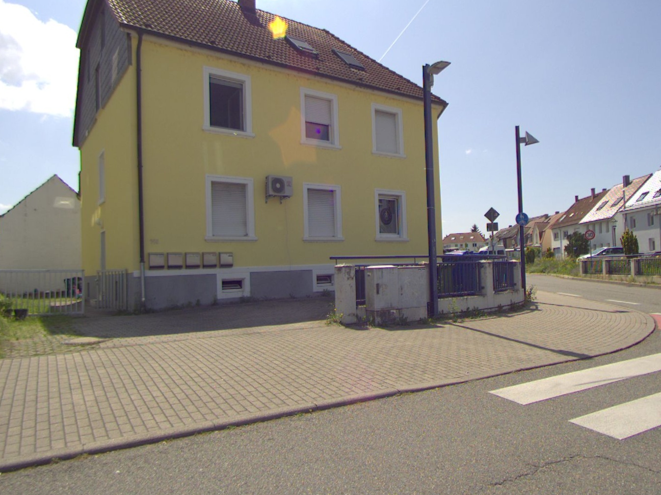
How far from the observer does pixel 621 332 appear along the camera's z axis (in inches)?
328

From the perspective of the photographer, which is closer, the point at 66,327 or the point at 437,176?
the point at 66,327

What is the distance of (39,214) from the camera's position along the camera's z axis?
83.8 ft

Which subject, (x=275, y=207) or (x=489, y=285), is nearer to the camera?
(x=489, y=285)

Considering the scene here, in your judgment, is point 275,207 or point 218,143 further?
point 275,207

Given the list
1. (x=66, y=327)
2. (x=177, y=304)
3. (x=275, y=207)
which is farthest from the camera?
(x=275, y=207)

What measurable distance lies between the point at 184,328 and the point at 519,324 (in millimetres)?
6223

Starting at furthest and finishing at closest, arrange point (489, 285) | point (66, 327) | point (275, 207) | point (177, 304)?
point (275, 207) → point (177, 304) → point (489, 285) → point (66, 327)

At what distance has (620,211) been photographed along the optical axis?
205 feet

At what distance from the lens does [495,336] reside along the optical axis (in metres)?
7.98

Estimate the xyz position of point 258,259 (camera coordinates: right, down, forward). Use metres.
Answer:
(-2.18, 0.36, 14.77)

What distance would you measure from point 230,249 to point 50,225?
53.5 ft

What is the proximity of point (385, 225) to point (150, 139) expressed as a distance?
28.4 feet

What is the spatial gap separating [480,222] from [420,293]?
9254 mm

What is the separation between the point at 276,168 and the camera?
15.2 meters

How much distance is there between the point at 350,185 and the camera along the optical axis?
16.8m

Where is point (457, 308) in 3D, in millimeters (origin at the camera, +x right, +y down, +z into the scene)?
(2982, 1377, 11291)

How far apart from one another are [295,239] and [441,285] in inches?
223

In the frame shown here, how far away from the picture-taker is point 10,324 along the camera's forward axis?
9.61 metres

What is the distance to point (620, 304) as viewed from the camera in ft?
42.4

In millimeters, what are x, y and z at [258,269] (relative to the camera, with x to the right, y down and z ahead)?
(-2177, 629, 14655)

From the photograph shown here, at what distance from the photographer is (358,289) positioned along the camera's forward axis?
10.2 m

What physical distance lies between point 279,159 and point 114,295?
20.1 feet
